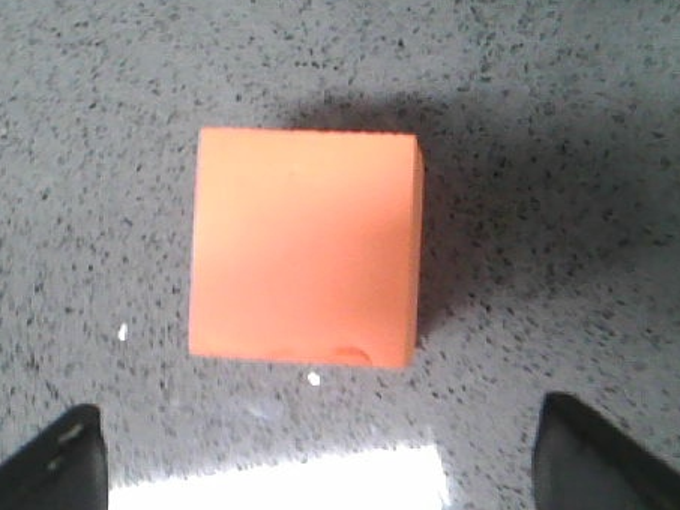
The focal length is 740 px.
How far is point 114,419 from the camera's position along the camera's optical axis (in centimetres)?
26.4

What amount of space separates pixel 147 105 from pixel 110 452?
12.6 cm

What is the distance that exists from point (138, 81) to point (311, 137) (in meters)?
0.101

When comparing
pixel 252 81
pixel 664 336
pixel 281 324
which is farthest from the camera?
pixel 252 81

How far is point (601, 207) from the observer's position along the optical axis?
244 millimetres

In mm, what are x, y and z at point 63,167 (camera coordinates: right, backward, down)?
(-102, -270, -32)

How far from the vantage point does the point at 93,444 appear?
0.351 ft

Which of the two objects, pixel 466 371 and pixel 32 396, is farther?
pixel 32 396

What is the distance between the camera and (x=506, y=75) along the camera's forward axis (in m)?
0.250

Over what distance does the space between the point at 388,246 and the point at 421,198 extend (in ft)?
0.134

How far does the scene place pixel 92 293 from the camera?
267 mm

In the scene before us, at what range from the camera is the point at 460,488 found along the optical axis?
0.811 ft

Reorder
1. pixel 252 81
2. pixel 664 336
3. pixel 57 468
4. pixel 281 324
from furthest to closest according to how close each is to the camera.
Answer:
pixel 252 81 > pixel 664 336 > pixel 281 324 > pixel 57 468

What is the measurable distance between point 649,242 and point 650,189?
1.7 centimetres

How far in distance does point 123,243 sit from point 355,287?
0.361 ft

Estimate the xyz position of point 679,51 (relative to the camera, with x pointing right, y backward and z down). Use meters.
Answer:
(0.109, -0.243, -0.065)

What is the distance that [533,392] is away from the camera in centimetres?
24.5

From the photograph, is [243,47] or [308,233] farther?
[243,47]

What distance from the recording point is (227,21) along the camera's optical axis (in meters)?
0.264

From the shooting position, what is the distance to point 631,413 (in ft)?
0.789

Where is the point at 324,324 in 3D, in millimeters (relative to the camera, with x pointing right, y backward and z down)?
(-4, -195, 18)

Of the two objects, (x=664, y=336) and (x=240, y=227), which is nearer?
(x=240, y=227)

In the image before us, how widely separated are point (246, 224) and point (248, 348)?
33mm
